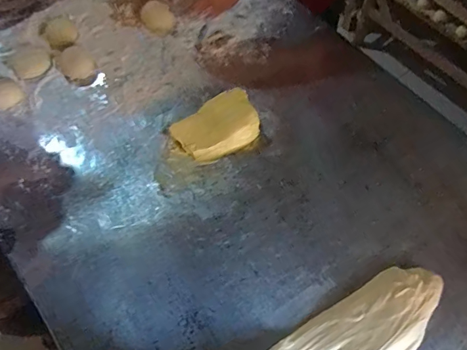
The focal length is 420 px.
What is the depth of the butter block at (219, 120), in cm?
60.9
